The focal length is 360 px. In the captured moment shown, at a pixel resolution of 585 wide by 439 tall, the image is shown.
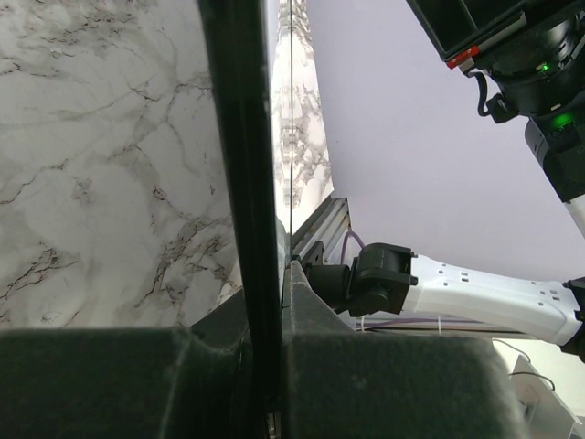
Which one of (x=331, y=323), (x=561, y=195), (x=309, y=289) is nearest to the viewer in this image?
(x=331, y=323)

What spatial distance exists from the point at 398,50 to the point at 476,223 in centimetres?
36.2

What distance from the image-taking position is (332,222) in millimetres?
691

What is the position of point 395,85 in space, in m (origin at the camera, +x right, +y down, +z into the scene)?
(0.186, -0.256, 0.661)

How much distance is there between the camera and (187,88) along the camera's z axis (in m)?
0.30

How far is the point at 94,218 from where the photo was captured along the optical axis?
208mm

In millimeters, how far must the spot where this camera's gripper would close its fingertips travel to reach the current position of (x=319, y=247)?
435

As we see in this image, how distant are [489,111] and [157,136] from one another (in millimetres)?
286

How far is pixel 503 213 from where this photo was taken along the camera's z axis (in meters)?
0.69

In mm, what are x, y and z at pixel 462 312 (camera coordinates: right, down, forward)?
(203, 108, 433)

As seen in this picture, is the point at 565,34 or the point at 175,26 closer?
the point at 565,34

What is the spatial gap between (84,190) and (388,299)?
0.35 meters

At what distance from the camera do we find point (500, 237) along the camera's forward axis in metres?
0.70

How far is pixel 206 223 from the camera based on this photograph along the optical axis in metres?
0.31

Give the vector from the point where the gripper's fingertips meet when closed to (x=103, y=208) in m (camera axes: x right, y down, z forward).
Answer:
(-0.109, -0.028, 0.066)

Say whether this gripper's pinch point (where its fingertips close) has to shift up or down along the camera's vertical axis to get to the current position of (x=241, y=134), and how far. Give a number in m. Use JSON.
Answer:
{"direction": "up", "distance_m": 0.031}

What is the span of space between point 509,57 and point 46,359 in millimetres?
304

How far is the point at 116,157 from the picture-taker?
225 millimetres

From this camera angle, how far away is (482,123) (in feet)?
2.10

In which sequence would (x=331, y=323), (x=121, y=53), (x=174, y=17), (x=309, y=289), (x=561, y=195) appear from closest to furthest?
1. (x=331, y=323)
2. (x=309, y=289)
3. (x=121, y=53)
4. (x=174, y=17)
5. (x=561, y=195)

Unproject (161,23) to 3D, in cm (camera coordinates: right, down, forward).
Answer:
(-10.2, -15.3, 27.0)

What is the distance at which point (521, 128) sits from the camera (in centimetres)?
62.6

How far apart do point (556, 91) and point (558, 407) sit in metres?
0.62

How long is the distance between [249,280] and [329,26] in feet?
2.32

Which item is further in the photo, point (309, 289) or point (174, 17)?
point (174, 17)

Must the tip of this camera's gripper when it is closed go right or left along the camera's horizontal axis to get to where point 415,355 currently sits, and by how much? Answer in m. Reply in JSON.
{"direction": "right", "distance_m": 0.017}

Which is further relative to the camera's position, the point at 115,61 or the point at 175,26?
the point at 175,26
